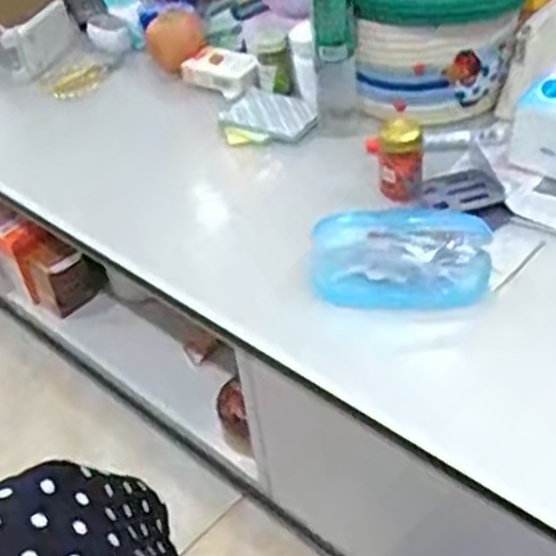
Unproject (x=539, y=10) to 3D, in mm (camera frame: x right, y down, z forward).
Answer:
(280, -286, 898)

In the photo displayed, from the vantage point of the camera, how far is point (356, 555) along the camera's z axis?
1.039 m

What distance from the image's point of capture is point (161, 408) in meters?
1.013

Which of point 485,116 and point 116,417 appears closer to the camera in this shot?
point 485,116

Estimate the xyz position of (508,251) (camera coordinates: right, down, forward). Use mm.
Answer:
(206, -24, 746)

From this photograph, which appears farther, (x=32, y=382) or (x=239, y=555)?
(x=32, y=382)

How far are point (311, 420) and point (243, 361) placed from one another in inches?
5.21

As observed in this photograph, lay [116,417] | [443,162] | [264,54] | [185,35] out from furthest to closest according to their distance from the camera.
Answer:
1. [116,417]
2. [185,35]
3. [264,54]
4. [443,162]

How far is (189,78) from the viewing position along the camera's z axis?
107.2 cm

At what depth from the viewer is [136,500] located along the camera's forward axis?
53.5 centimetres

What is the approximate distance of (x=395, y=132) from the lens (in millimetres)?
807

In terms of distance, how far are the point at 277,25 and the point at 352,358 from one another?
0.441 meters

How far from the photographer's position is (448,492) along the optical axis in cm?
103.2

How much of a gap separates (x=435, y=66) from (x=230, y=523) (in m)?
0.608

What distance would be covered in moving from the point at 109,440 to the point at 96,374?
19.3cm

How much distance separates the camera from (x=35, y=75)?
116.1cm

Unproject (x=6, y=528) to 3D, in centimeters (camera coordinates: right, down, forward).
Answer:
(-13.6, 12.5, 42.2)

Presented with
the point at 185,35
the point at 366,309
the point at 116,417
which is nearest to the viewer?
the point at 366,309

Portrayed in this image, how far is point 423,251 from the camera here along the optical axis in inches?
28.72

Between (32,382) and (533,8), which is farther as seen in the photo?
(32,382)

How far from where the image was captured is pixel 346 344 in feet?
2.505

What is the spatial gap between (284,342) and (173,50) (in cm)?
54.7

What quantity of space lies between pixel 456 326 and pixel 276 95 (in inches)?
16.44
